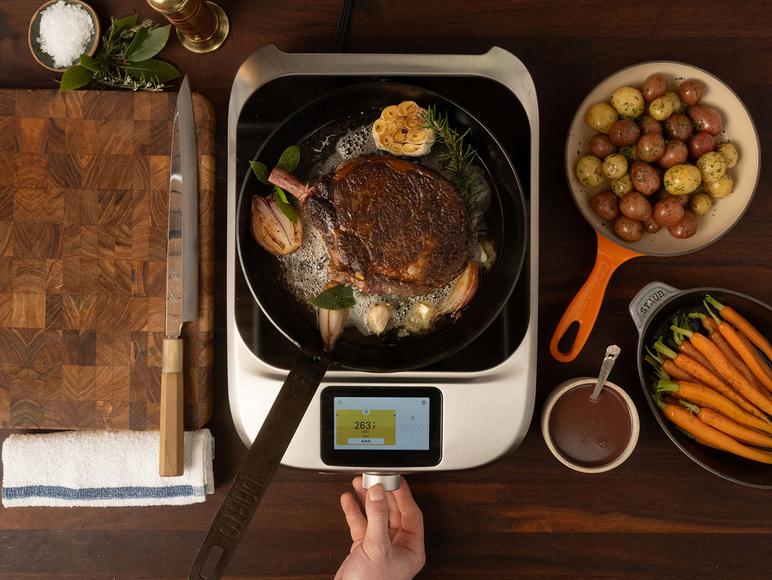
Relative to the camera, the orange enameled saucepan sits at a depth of 75 cm.
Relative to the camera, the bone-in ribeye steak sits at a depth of 65 cm.
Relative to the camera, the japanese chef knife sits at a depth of 73 cm.
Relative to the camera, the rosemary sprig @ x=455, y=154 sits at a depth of 66 cm.
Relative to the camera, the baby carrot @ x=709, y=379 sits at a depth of 75 cm.
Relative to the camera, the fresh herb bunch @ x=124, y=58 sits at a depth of 75 cm.
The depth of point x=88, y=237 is 75 cm.
